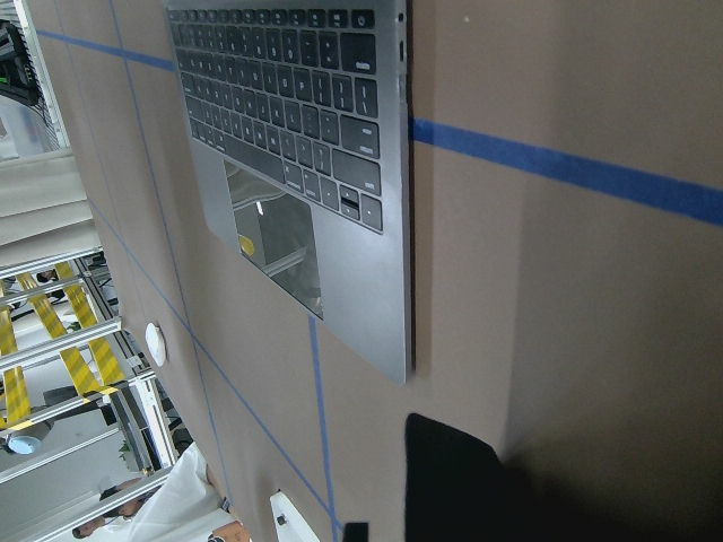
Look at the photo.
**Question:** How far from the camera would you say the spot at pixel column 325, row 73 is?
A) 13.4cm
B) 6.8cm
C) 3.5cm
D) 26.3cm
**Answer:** D) 26.3cm

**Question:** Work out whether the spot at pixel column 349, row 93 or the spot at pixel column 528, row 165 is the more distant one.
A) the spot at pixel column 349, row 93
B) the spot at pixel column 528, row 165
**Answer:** A) the spot at pixel column 349, row 93

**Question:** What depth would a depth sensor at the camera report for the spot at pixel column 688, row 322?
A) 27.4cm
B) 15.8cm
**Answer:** B) 15.8cm

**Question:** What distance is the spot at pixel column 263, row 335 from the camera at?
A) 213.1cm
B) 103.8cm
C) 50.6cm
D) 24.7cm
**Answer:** C) 50.6cm

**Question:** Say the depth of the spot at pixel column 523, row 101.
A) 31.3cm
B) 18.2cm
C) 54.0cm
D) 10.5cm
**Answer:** B) 18.2cm

